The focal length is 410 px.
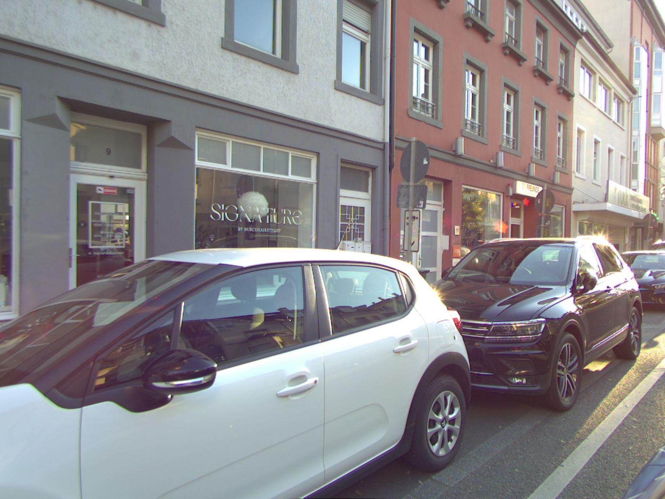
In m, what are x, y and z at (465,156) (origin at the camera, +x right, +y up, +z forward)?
(3.59, 2.41, 11.03)

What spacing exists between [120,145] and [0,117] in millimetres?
1442

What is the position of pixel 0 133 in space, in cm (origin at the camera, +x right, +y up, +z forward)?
(-370, 124, 466)

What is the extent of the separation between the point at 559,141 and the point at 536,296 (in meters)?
14.5

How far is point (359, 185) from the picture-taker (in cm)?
929

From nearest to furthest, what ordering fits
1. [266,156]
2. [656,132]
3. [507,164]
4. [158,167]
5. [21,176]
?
[21,176]
[158,167]
[266,156]
[507,164]
[656,132]

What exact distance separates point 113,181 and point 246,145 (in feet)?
7.01

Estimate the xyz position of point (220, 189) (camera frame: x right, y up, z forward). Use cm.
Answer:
(-310, 160, 1144)

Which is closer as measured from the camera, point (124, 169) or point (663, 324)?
point (124, 169)

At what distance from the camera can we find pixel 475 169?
11.5 meters

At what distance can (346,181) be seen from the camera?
968cm

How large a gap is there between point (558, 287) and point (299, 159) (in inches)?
207

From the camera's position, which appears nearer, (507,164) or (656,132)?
(507,164)

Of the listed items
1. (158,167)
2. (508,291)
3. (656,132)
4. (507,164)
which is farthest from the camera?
(656,132)

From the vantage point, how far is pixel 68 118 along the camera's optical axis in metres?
5.09

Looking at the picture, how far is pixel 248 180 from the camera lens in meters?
10.3

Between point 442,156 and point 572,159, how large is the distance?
9.75 metres

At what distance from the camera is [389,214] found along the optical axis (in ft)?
29.2

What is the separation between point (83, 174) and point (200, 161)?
1.53 m

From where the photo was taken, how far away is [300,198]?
830cm

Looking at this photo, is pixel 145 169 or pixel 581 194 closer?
pixel 145 169

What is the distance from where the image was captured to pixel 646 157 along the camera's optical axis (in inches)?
935

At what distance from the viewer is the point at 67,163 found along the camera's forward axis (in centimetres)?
514
